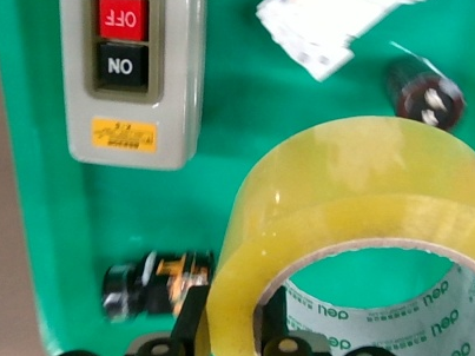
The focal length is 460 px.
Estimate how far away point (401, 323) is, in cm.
18.9
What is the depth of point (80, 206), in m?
0.278
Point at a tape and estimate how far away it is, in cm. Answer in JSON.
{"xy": [398, 245], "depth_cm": 12.3}
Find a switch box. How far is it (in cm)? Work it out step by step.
Position in the image: (132, 4)
Opposite edges: (63, 56), (203, 59)
Apparent size = √((203 - 63)² + (59 - 56)²) = 140 px
True size ≈ 6.2 cm
Depth = focal length · true size / apparent size = 460 · 6.2 / 140 = 20.4 cm
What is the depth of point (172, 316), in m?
0.277
